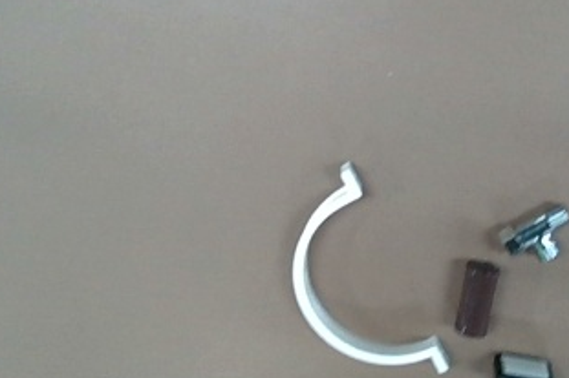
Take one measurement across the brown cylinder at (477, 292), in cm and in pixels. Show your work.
True size: about 6.5 cm
Edge pixels: (468, 336), (484, 261)
Size in the image = sqrt((484 - 468)^2 + (336 - 261)^2) = 77 px
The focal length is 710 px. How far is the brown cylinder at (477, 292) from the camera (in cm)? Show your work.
Depth = focal length * true size / size in the image = 710 * 6.5 / 77 = 59.9 cm
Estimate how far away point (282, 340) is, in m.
0.633
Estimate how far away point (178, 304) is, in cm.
63.0
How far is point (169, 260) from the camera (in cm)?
62.1
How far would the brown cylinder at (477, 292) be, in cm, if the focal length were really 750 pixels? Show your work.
Depth = focal length * true size / size in the image = 750 * 6.5 / 77 = 63.3 cm
